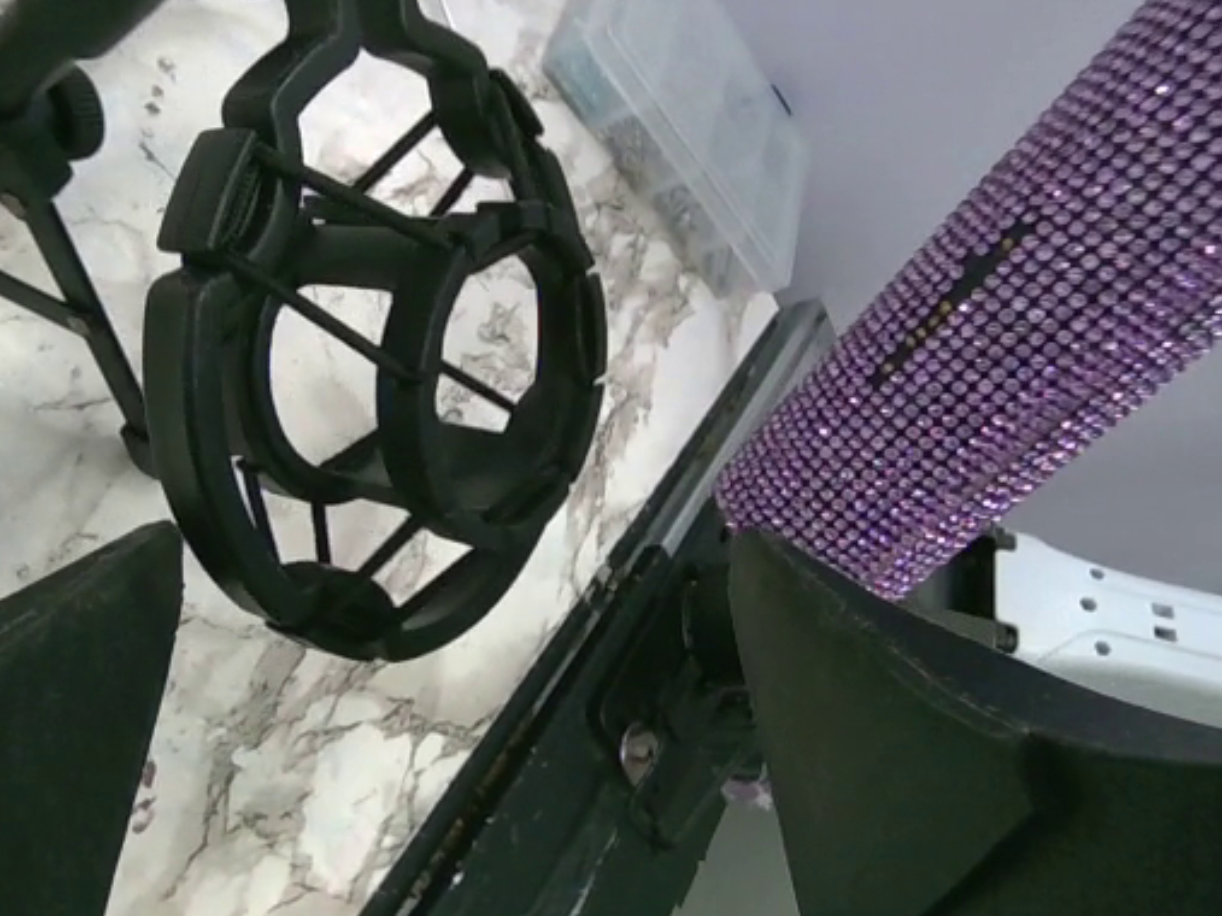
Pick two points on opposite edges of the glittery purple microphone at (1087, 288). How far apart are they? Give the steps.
Real size ≈ 3.5 cm
Opposite edges: (976, 186), (1177, 371)
Size in the image = sqrt((1177 - 976)^2 + (371 - 186)^2) = 273 px
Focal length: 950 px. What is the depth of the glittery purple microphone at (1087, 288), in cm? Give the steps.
Depth = focal length * real size / size in the image = 950 * 3.5 / 273 = 12.2 cm
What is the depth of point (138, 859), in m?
0.27
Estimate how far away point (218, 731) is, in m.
0.29
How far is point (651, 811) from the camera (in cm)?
43.4
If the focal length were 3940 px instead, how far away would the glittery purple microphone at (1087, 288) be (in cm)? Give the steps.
Depth = focal length * real size / size in the image = 3940 * 3.5 / 273 = 50.5 cm
